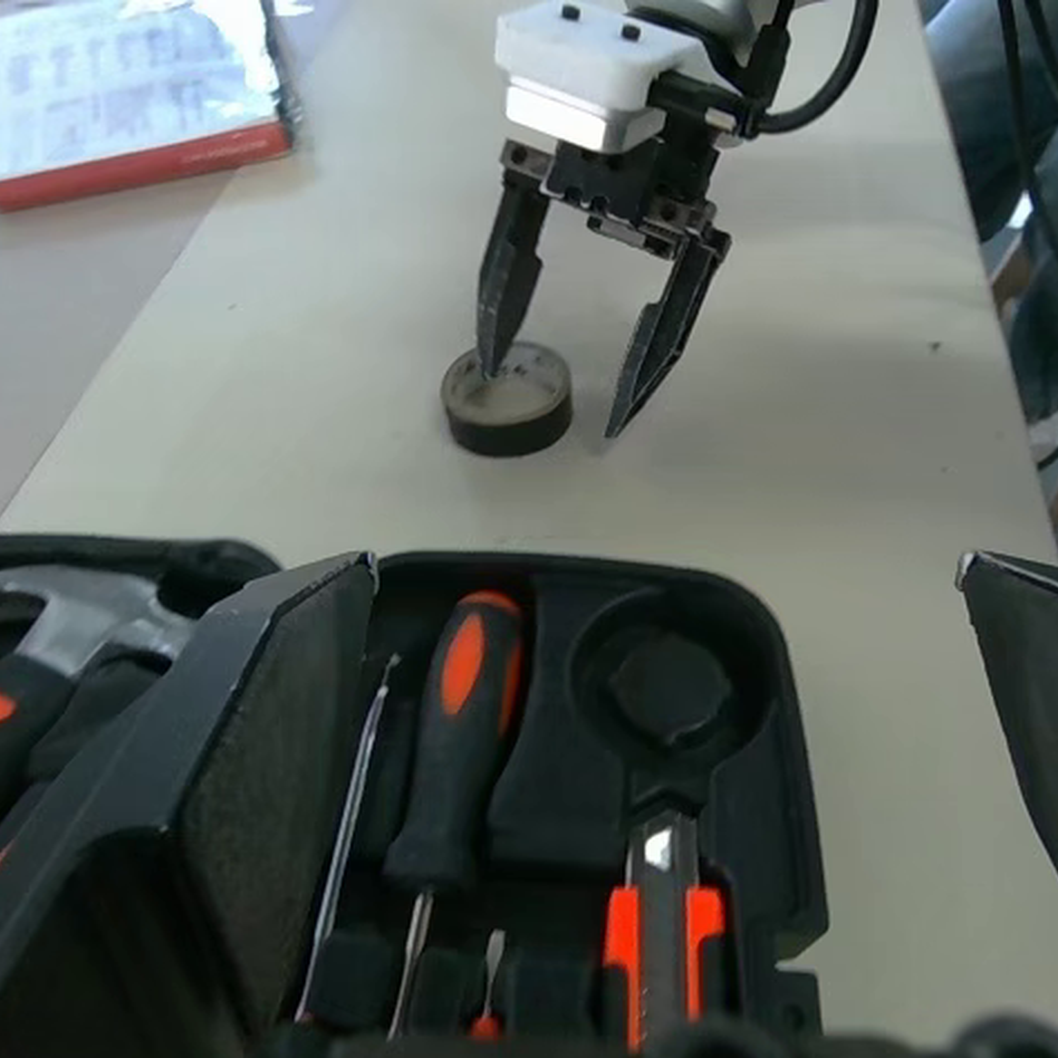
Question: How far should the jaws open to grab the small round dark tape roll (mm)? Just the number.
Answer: 44

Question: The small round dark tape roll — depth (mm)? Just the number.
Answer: 300

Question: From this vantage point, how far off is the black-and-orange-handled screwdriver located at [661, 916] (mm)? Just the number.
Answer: 197

